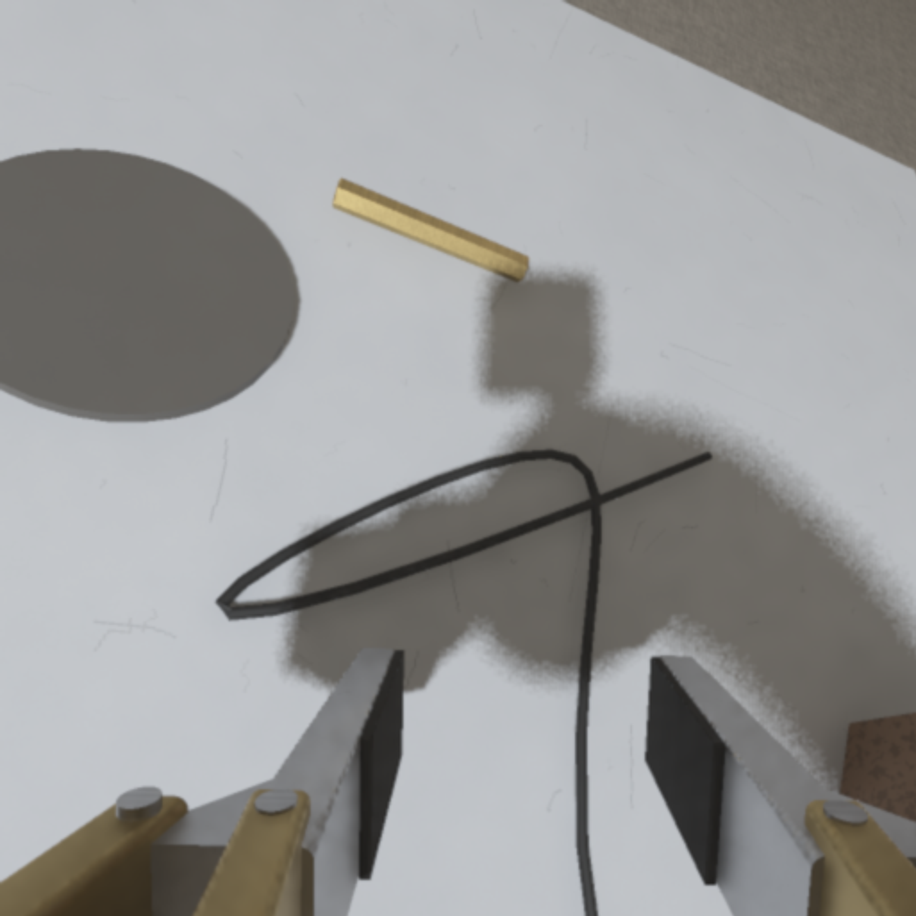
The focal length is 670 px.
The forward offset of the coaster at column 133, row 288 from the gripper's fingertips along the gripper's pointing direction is 5 centimeters.
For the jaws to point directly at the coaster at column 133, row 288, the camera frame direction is up.
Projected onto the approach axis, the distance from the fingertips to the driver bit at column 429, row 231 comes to 10 centimeters.
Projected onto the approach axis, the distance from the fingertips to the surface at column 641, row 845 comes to 3 centimeters.
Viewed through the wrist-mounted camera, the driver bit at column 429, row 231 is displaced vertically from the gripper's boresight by 12 centimeters up.
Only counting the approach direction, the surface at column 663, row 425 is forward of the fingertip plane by 11 centimeters.
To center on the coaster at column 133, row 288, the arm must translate left.
